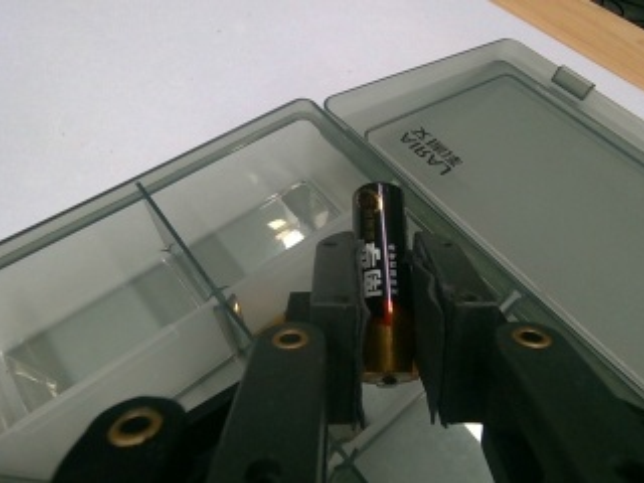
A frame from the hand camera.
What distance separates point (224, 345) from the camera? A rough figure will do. around 13cm
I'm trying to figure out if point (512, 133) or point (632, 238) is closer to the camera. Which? point (632, 238)
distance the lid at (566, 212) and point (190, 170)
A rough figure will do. around 15cm
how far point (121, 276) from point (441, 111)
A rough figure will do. around 15cm
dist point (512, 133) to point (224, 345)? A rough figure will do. around 16cm
